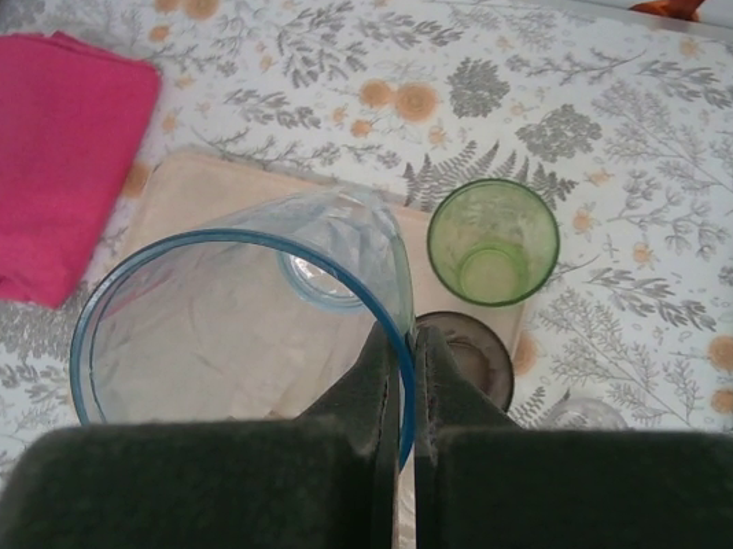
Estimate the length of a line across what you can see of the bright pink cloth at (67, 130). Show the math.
Actual size: about 25.4 cm
Opposite edges: (67, 37), (67, 295)
Size in the image = 295 - 37 = 258 px
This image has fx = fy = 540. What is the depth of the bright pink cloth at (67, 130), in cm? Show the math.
Depth = focal length * actual size / size in the image = 540 * 25.4 / 258 = 53.2 cm
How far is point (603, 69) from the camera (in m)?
0.501
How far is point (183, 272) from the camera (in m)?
0.161
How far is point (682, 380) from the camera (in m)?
0.443
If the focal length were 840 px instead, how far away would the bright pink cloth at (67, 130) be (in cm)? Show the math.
Depth = focal length * actual size / size in the image = 840 * 25.4 / 258 = 82.7 cm
